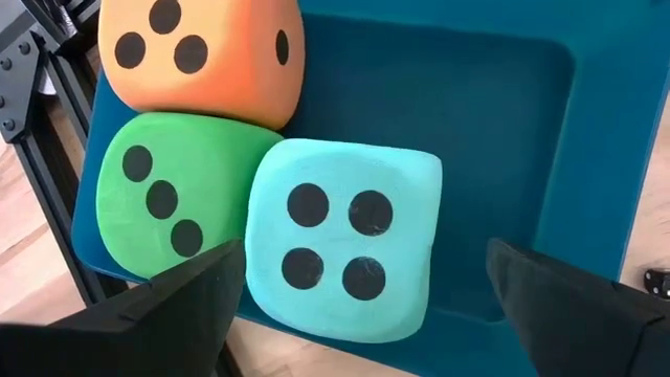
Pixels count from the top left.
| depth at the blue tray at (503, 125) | 19.4cm. |
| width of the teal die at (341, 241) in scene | 7.3cm. |
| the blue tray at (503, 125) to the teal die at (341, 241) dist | 12.8cm. |
